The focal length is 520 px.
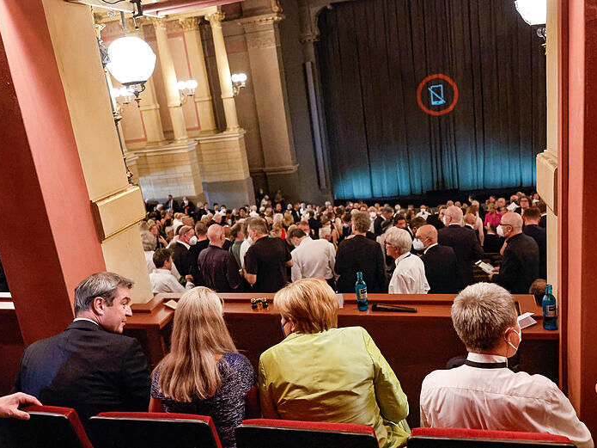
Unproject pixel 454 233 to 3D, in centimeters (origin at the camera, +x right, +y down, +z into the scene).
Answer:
(147, 9, 492)

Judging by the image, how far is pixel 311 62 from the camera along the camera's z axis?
13891 millimetres

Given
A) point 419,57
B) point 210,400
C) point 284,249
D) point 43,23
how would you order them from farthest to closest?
point 419,57 → point 284,249 → point 43,23 → point 210,400

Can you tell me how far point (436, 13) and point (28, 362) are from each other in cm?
1353

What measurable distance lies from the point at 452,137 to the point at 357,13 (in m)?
4.17

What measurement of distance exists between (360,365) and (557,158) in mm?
1237

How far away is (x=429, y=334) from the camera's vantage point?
2770mm

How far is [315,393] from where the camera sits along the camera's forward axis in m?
1.98

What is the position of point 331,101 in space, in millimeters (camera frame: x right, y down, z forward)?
(918, -3455, 14719)

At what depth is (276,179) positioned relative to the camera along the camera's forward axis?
1452 centimetres

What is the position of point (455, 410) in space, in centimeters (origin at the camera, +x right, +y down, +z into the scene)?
(56, 67, 188)

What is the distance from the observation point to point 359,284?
2.89m

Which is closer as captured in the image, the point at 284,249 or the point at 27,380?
the point at 27,380

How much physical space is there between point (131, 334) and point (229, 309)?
2.09 feet

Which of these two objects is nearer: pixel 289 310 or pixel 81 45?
pixel 289 310

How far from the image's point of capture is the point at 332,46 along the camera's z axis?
14212 mm

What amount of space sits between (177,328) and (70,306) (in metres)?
1.16

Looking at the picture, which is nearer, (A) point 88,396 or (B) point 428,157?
(A) point 88,396

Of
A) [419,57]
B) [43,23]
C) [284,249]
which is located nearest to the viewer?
[43,23]

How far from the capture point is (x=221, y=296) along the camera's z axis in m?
3.38

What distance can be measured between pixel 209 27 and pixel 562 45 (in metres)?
13.1

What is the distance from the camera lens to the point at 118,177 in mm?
3310

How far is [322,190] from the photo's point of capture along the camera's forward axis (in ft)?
49.1
